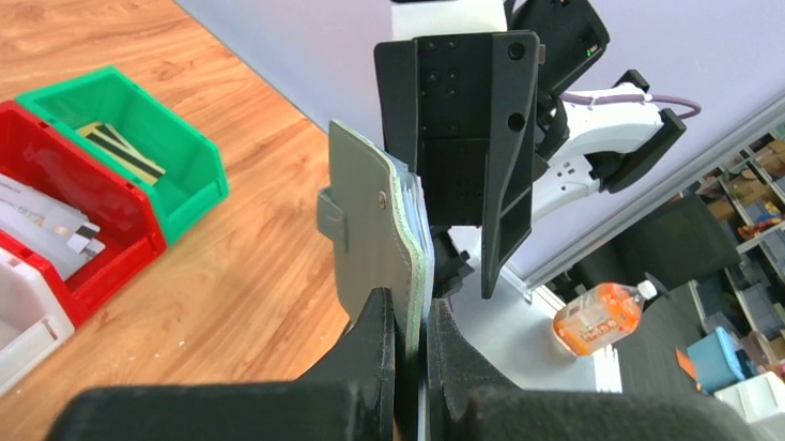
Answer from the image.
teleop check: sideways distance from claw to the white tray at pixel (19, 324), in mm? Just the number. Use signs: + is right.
-325
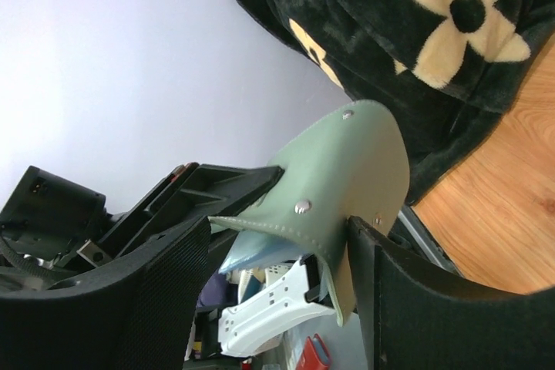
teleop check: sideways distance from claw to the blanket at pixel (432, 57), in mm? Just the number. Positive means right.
133
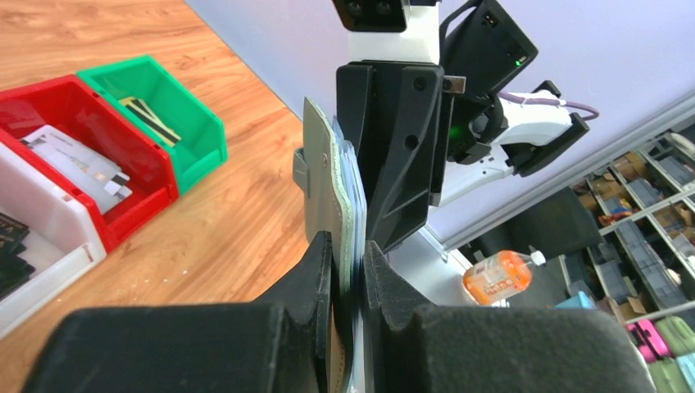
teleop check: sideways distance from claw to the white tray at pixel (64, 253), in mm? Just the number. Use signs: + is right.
-306
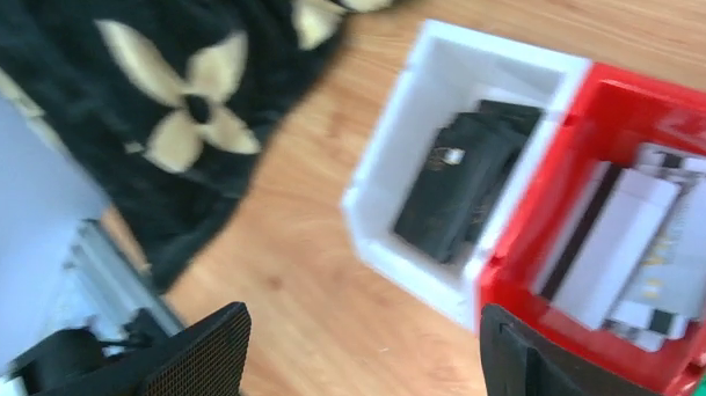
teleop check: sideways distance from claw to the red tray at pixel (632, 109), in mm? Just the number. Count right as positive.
147
